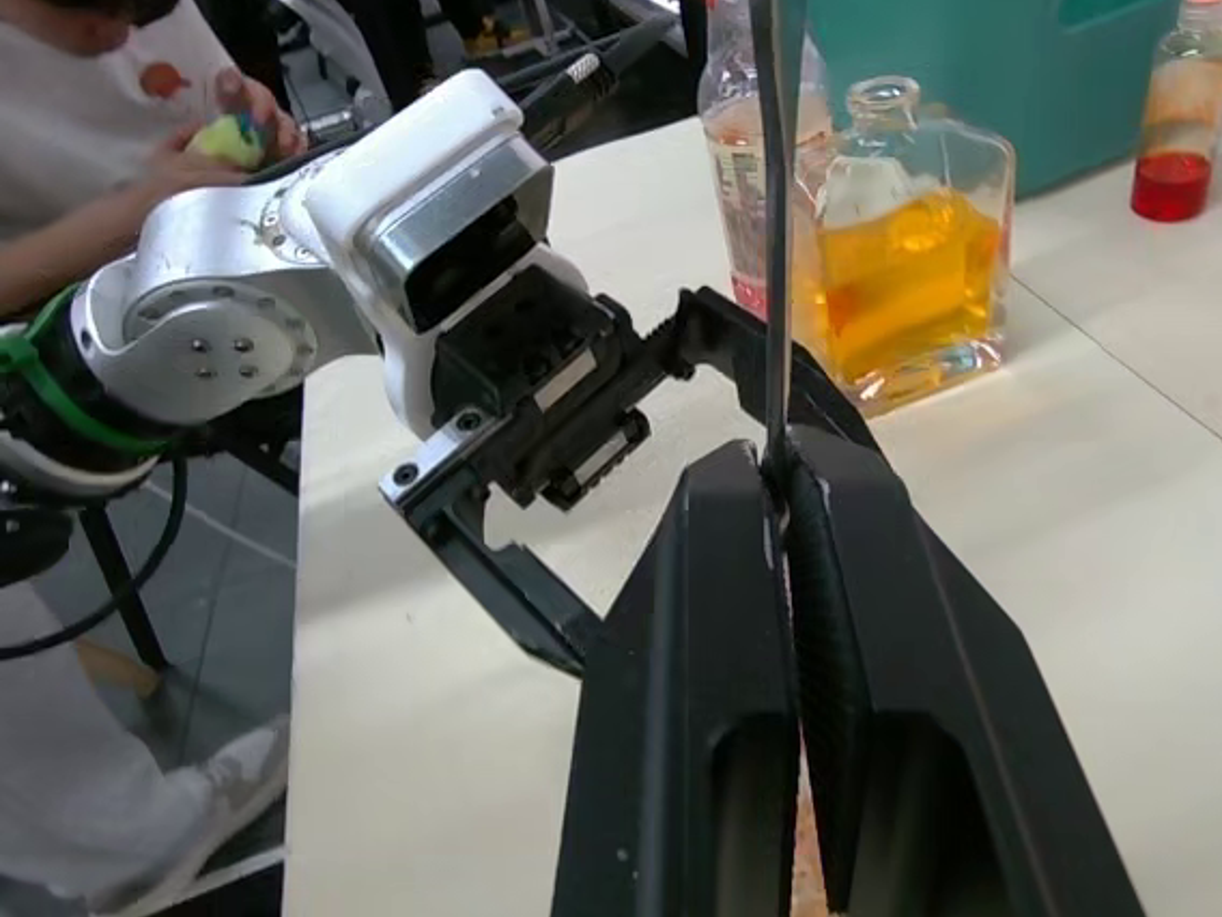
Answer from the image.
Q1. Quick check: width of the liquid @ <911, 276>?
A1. 8.6cm

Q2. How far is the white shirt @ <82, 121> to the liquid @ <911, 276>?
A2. 101.1cm

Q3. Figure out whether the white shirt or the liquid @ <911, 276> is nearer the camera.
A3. the liquid

